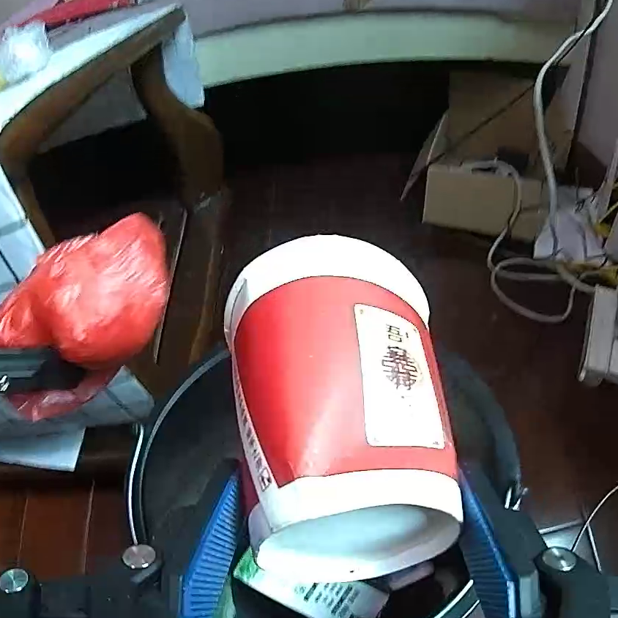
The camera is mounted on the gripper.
measured depth of the bin: 29.0 centimeters
width (the red paper cup): 5.2 centimeters
the red paper cup range from camera: 10.3 centimeters
